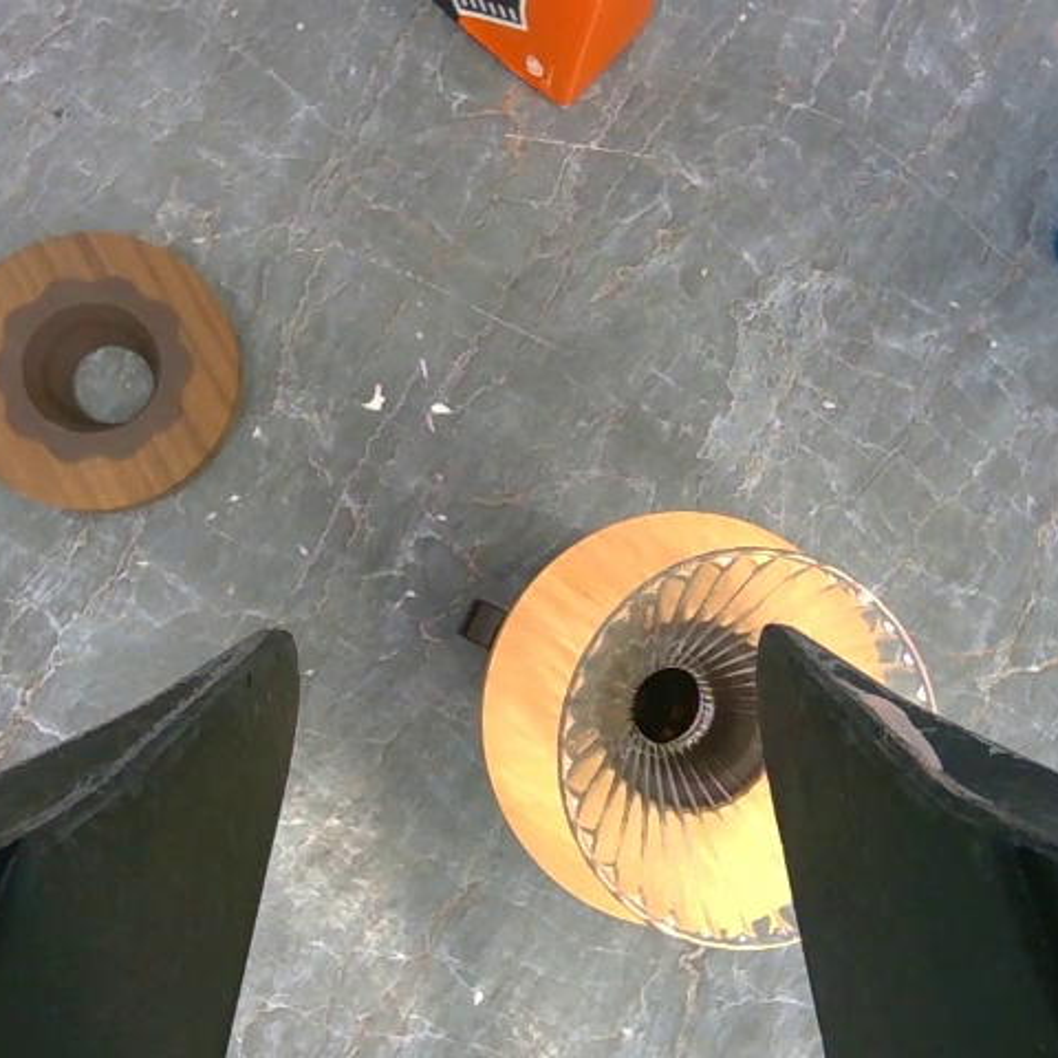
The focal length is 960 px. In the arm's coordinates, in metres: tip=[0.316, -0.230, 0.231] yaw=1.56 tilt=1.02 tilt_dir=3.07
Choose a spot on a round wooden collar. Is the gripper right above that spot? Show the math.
Round wooden collar: at (89, 292)
Going straight down, the gripper lands at: (484, 657)
Offset right in the picture ≈ -0.136 m
Offset up in the picture ≈ 0.129 m
Picture right, in the arm's axes = (cos(yaw), sin(yaw)) = (cos(1.56), sin(1.56)) = (0.011, 1.000)
Picture up, in the arm's axes = (-sin(yaw), cos(yaw)) = (-1.000, 0.011)
Move = offset right × picture right + offset up × picture up = -0.136 × (0.011, 1.000) + 0.129 × (-1.000, 0.011) = (-0.130, -0.135) m
Target = tip + move = (0.316, -0.230) + (-0.130, -0.135) = (0.186, -0.365) m
Length of the move = √((-0.130)² + (-0.135)²) = 0.187 m
Lined up (within 0.02 m)? 0.187 ≥ 0.02, so no
